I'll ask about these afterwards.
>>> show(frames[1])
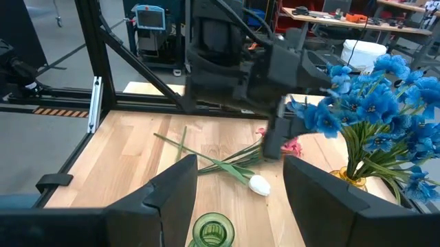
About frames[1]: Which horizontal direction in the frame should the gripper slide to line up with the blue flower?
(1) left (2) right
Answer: (2)
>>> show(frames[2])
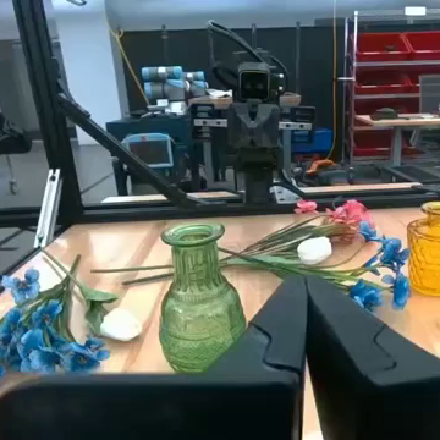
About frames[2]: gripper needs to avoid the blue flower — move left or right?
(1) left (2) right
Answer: (2)
